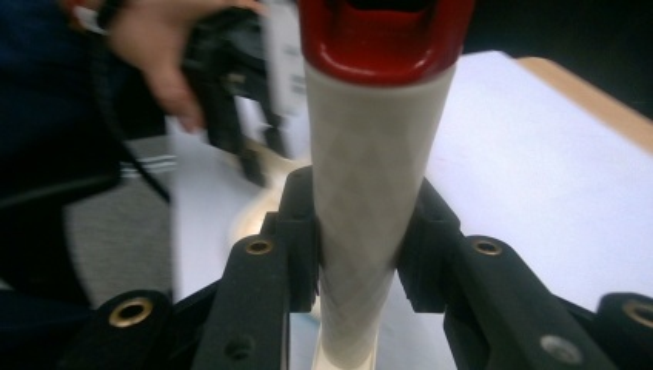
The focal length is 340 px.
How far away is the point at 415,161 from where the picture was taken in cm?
6.8

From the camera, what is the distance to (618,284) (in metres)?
0.26

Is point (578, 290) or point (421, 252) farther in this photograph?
point (578, 290)

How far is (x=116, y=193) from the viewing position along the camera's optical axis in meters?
1.18

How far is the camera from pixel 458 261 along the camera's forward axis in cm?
7.1

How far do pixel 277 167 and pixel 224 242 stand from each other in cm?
8.3

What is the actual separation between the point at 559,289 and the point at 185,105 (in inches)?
12.08

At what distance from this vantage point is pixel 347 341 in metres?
0.11

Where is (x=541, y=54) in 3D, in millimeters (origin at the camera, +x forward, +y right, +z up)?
(1248, 809, 488)

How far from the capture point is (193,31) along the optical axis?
21.6cm

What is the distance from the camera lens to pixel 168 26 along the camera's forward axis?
218 mm

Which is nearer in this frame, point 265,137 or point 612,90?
point 265,137

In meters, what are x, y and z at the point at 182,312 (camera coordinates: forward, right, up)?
(0.065, -0.028, -0.025)

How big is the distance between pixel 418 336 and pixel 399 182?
0.631ft

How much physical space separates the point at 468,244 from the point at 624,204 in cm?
34.9

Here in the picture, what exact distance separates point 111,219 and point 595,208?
125.3 cm

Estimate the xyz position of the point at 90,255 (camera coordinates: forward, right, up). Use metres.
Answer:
(1.019, -0.724, -0.216)

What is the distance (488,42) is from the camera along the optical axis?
1269 mm

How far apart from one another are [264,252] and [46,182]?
304 millimetres

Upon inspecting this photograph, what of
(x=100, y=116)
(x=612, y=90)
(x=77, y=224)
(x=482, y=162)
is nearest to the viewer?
(x=100, y=116)

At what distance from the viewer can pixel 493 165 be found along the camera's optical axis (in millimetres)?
344

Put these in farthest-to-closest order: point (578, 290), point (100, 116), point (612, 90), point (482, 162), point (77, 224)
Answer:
point (612, 90), point (77, 224), point (482, 162), point (100, 116), point (578, 290)

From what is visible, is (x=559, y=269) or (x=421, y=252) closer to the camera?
(x=421, y=252)
